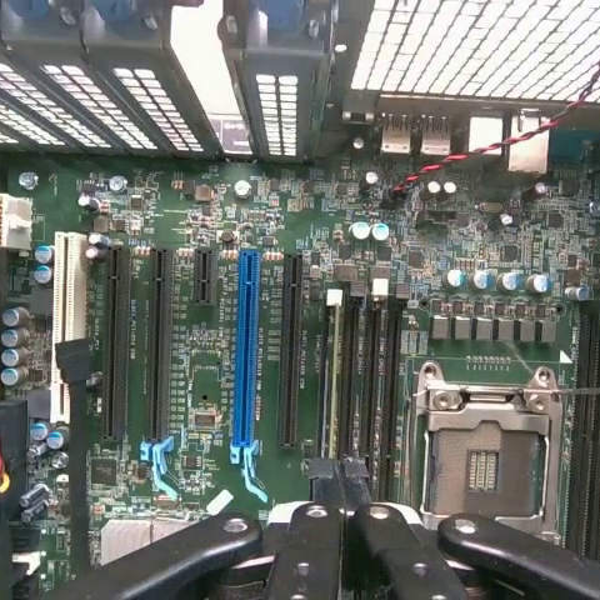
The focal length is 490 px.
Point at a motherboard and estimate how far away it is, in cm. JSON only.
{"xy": [279, 318], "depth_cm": 23.3}
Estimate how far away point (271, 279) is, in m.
0.233
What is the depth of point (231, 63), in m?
0.132
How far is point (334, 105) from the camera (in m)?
0.207
